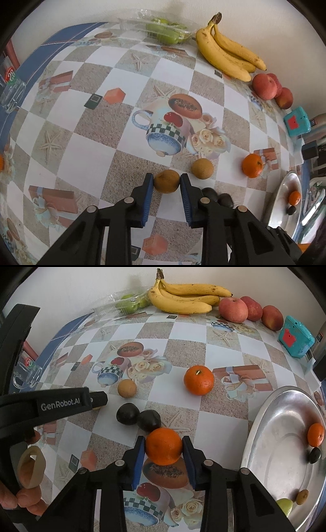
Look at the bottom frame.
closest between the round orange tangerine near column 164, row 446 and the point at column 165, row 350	The round orange tangerine near column 164, row 446.
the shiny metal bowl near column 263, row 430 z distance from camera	12 cm.
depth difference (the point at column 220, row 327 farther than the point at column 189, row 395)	6 cm.
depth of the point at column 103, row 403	15 cm.
